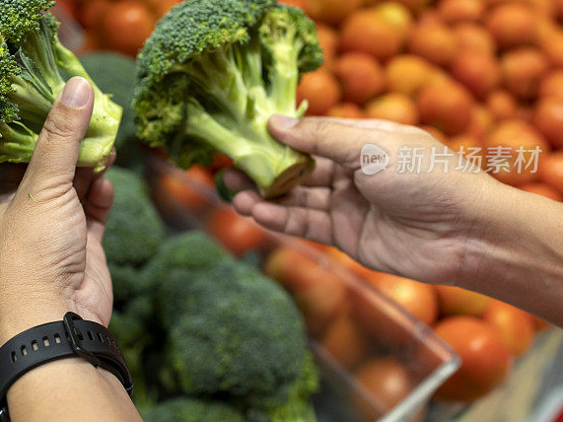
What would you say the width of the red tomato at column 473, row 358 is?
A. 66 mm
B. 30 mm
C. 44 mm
A

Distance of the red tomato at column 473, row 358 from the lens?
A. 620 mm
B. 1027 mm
A

